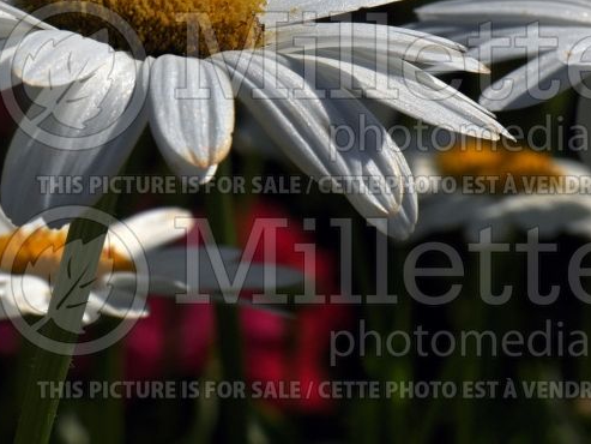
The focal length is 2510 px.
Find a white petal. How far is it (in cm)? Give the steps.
Pixel: (191, 111)
Edge pixels: (178, 57), (206, 169)
Apparent size = √((206 - 178)² + (169 - 57)²) = 115 px
Real size ≈ 1.2 cm
Depth = focal length × real size / apparent size = 2510 × 1.2 / 115 = 26.2 cm
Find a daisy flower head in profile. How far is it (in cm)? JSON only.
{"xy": [137, 47], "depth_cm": 27.1}
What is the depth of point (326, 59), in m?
0.272
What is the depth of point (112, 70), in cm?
26.3
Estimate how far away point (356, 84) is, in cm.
26.7
